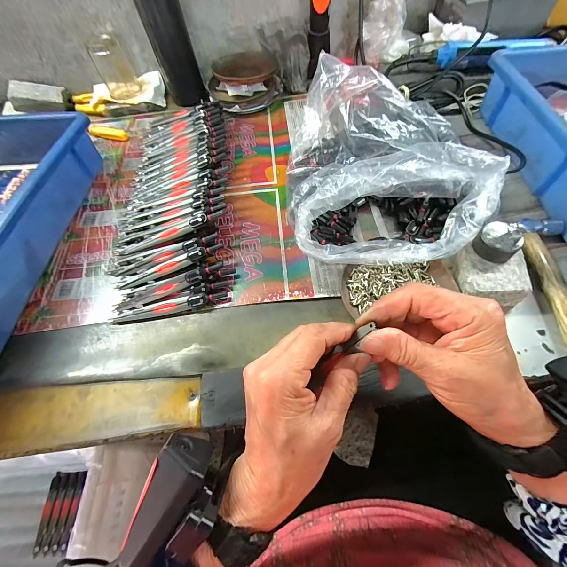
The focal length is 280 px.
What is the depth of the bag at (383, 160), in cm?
34.7
